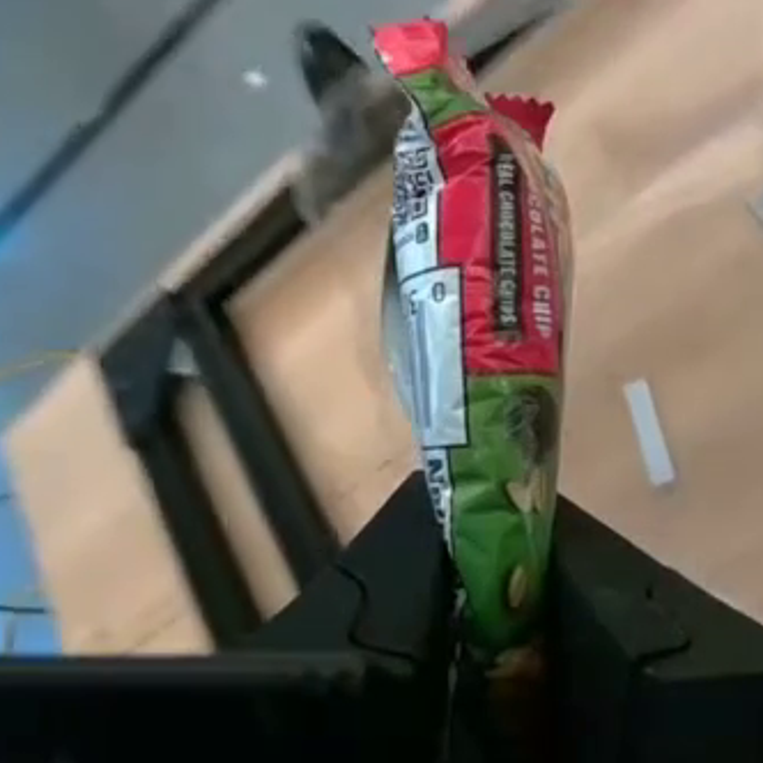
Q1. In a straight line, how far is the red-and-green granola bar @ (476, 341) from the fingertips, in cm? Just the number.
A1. 4.0

